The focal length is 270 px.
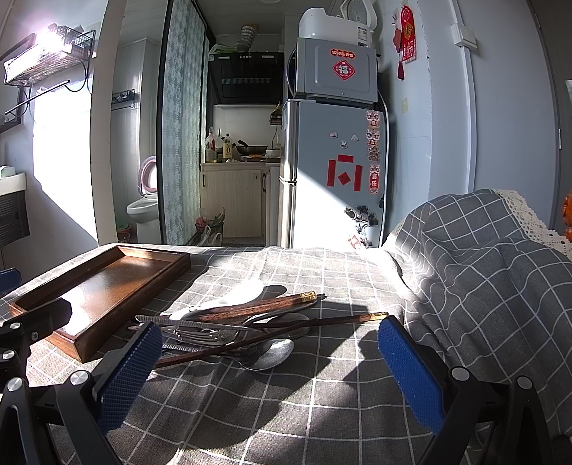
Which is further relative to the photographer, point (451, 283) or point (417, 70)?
point (417, 70)

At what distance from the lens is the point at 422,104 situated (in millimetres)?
738

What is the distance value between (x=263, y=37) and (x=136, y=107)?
1496 mm

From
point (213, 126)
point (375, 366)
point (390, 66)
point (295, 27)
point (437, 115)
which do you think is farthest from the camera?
point (213, 126)

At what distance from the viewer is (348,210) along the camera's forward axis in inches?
39.09

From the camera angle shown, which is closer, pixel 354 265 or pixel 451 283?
pixel 451 283

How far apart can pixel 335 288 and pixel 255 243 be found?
191.1 cm

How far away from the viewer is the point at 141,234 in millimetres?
2097

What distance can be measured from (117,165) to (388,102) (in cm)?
258.1

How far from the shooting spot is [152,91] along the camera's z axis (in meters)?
2.325

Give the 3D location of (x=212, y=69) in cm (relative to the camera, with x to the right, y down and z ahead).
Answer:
(-69.3, -160.1, 217.7)

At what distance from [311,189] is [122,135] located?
93.19 inches

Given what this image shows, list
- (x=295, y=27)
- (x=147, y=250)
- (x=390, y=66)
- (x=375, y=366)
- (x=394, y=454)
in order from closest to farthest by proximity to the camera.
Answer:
(x=394, y=454) → (x=375, y=366) → (x=147, y=250) → (x=390, y=66) → (x=295, y=27)

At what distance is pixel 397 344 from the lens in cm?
8.9

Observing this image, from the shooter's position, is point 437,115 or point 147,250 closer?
point 147,250

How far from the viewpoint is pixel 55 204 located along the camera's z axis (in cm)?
67.7

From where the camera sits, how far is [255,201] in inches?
89.19

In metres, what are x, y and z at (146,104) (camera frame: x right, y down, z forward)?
(-1.442, -1.361, 2.276)

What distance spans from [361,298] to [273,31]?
2.890 m

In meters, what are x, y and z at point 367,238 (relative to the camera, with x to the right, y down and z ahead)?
(0.325, 0.022, 1.026)

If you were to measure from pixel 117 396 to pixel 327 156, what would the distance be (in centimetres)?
95.8

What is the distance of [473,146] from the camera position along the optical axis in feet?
2.321

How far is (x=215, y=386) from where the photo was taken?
194 mm
